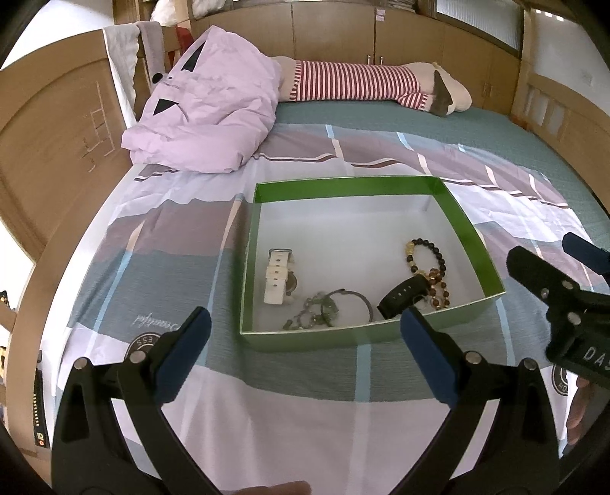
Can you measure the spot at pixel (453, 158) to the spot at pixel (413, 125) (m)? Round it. approx. 0.23 m
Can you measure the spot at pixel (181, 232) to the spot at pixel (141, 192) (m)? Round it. approx. 0.23 m
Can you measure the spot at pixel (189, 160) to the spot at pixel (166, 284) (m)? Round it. approx. 0.26 m
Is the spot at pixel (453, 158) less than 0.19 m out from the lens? no
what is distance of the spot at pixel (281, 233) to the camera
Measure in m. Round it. approx. 0.34 m
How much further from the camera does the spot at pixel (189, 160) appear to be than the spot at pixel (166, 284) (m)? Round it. approx. 0.13 m
